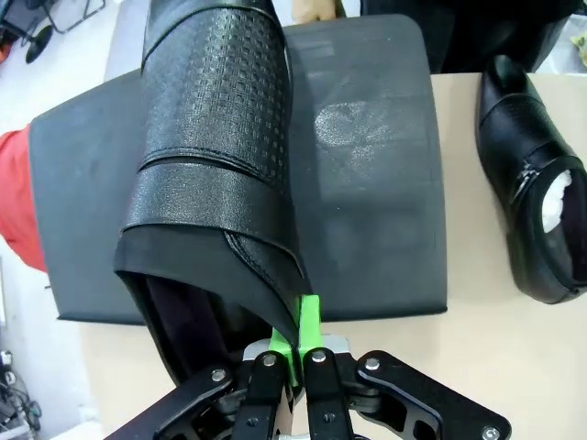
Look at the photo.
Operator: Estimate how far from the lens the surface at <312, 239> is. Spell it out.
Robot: eleven inches
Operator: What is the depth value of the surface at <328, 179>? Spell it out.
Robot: ten inches
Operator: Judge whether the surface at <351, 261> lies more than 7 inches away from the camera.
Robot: yes
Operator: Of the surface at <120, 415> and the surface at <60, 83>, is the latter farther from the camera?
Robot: yes
